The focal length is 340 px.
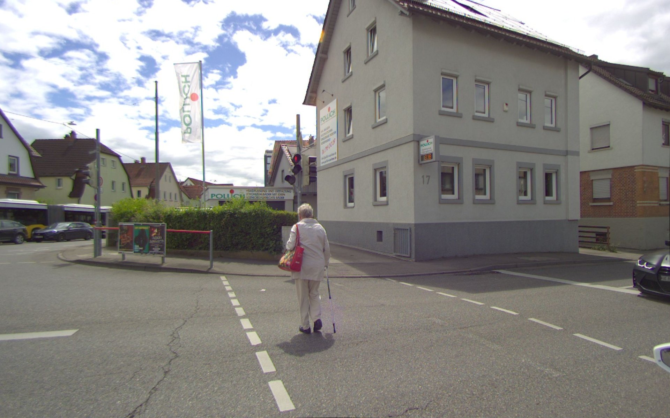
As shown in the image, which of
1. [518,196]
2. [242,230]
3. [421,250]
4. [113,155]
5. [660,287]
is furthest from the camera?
[113,155]

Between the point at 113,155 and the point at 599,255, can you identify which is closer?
the point at 599,255

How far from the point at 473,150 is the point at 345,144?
5.82 metres

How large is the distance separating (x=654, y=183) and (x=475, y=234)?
13.9m

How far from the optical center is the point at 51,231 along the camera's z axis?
2401cm

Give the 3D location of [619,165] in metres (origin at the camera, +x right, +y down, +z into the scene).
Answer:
(15.56, -2.43, 18.93)

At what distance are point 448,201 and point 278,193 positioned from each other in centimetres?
1385

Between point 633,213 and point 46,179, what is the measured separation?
172 feet

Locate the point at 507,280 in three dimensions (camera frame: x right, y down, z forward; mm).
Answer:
(4191, 1634, 8459)

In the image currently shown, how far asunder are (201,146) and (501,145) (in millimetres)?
17670

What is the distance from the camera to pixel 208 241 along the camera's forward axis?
955cm

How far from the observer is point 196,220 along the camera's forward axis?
11419 millimetres

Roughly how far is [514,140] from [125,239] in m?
14.6

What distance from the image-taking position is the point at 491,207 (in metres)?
13.6

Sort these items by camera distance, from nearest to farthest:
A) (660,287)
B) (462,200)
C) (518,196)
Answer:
(660,287)
(462,200)
(518,196)

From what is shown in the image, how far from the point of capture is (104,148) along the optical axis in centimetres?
4298

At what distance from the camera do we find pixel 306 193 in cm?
2539

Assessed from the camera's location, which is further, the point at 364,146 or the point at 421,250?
the point at 364,146

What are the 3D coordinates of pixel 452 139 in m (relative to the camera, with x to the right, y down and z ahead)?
(4.25, -2.56, 12.66)

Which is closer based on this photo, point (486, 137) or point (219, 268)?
point (219, 268)

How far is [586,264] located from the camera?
1177cm

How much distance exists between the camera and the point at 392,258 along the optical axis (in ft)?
39.6

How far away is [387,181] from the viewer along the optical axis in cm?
1316
